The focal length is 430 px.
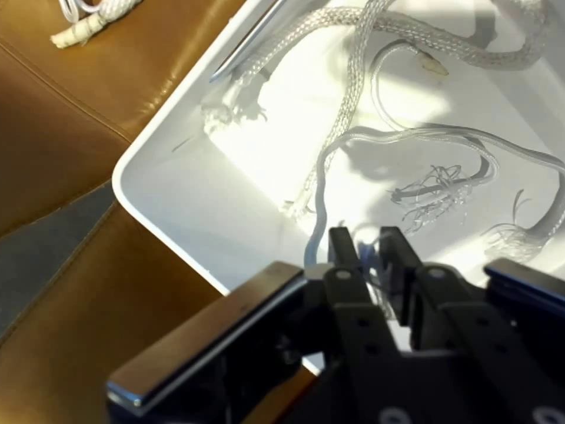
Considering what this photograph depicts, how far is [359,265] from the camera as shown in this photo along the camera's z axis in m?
0.14

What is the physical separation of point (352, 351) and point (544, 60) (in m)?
0.38

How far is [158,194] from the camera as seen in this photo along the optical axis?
0.34 metres

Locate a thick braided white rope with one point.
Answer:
(356, 77)

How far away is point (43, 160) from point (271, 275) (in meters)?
0.33

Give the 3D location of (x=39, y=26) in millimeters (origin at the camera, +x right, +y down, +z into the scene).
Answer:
(-240, -184, 434)

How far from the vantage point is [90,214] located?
0.40m

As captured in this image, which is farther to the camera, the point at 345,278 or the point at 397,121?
the point at 397,121

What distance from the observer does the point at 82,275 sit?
36.1 centimetres

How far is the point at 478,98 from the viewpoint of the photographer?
381mm

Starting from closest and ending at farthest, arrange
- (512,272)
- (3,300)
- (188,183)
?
(512,272)
(188,183)
(3,300)

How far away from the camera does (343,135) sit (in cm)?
41.4

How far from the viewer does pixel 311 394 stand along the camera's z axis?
0.281 ft

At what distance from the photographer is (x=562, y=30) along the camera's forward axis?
35.1cm

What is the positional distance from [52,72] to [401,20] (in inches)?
13.50

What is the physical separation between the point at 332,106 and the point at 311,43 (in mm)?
58

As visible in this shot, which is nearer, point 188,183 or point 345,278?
point 345,278

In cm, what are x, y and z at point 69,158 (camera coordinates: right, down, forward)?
(-18.9, -4.8, 39.0)
